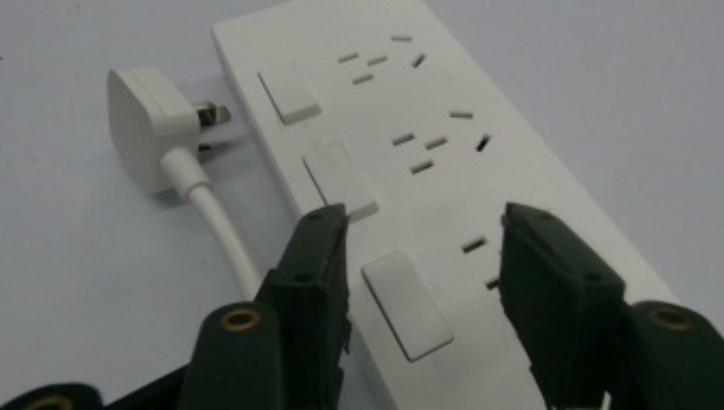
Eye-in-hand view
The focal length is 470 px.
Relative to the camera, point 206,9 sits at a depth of 23.1 cm.
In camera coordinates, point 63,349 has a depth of 14.7 cm.
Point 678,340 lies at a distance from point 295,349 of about 5.7 cm.
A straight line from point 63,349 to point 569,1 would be 26.3 cm long.
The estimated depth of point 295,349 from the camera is 7.6 cm.
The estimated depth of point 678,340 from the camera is 6.3 cm.
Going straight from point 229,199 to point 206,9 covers 11.3 cm.
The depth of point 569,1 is 23.3 cm.
